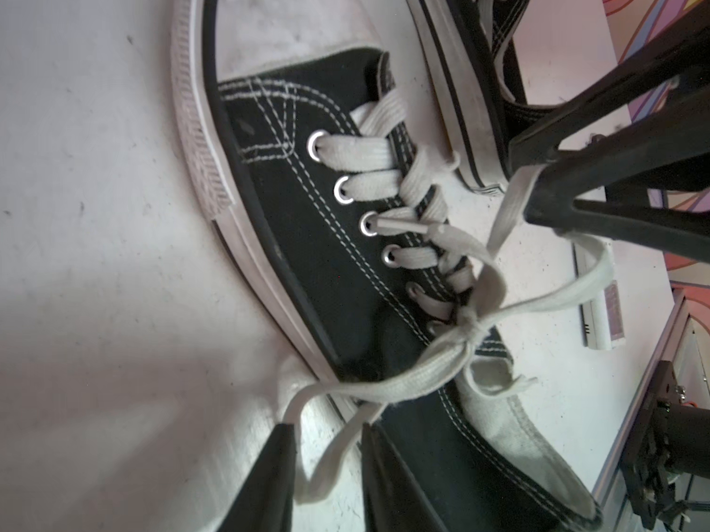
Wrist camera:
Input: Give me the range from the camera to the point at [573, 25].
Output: It's roughly 15.3 in from the lens.
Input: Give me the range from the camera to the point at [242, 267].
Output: It's roughly 4.1 in from the lens.
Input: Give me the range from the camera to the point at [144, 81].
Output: It's roughly 3.8 in from the lens.
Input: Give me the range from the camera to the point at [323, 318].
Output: It's roughly 4.4 in from the lens.
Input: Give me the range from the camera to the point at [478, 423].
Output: It's roughly 5.8 in from the lens.
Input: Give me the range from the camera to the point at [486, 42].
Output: It's roughly 7.2 in from the lens.
